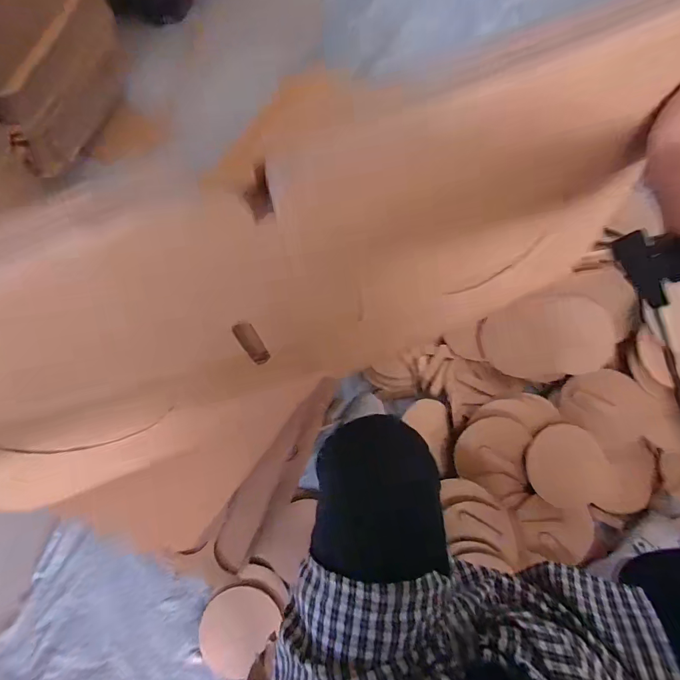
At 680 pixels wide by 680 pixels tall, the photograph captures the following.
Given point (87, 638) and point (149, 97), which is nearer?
point (87, 638)

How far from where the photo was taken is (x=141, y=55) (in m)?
1.008

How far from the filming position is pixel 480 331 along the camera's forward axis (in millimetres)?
893

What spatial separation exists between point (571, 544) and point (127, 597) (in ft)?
2.979

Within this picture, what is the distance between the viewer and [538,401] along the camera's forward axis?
2.794ft

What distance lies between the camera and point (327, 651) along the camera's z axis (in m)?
0.378

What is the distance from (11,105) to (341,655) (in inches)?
40.21

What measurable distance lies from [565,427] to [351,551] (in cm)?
62.3

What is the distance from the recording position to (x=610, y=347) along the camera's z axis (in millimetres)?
853

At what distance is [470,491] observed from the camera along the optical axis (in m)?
0.794

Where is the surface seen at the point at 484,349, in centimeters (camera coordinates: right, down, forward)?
(31.5, 2.1, 89.3)

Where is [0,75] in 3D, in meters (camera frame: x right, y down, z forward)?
(-0.598, -0.467, 0.721)

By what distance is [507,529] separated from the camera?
2.540 feet

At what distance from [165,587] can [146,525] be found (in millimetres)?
130

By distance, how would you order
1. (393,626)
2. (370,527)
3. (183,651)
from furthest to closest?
1. (183,651)
2. (370,527)
3. (393,626)

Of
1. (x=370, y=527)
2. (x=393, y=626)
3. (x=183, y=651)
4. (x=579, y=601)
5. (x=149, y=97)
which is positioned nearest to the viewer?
(x=393, y=626)

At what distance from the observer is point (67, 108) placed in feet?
2.906

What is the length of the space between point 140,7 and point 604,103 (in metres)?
1.018

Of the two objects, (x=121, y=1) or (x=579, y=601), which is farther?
(x=121, y=1)

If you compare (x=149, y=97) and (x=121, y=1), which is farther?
(x=149, y=97)

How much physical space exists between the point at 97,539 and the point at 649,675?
36.51 inches

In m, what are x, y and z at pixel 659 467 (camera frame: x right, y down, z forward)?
(0.684, 0.272, 0.876)

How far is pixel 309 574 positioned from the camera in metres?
0.416
